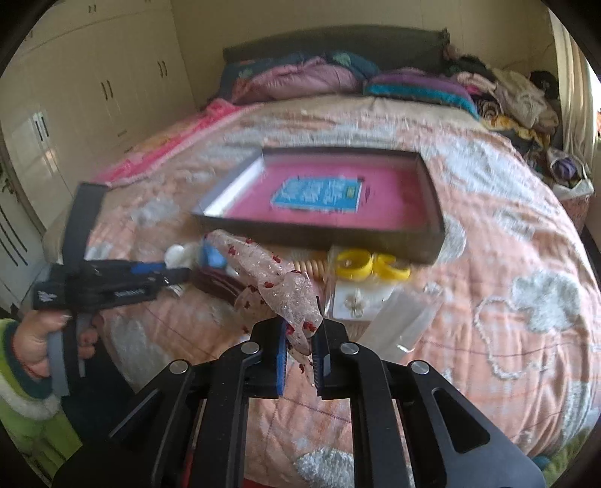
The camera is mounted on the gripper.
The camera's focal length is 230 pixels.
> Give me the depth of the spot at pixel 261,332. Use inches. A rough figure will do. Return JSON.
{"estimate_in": 4}
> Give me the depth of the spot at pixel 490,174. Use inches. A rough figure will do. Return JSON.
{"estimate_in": 13}
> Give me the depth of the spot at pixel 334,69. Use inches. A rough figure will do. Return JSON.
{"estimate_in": 41}
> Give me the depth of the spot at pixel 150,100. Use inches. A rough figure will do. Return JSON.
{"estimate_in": 70}
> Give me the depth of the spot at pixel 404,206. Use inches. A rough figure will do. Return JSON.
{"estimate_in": 11}
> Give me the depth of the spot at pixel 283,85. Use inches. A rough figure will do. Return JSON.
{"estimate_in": 44}
